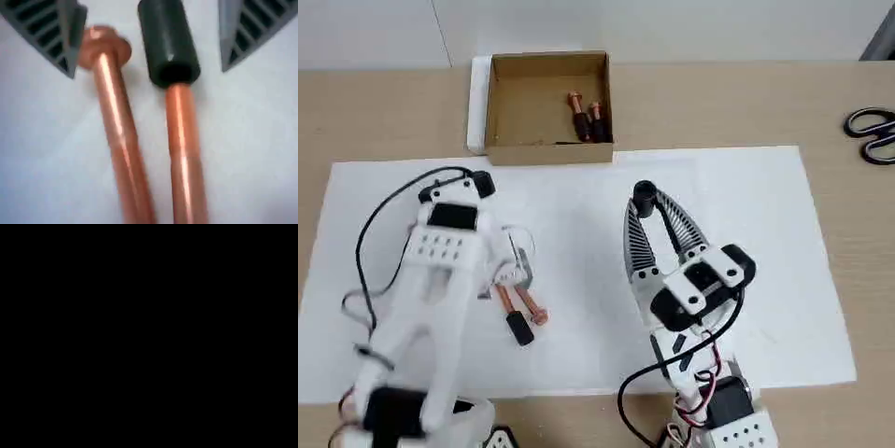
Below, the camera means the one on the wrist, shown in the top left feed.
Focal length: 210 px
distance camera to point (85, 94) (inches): 6.6
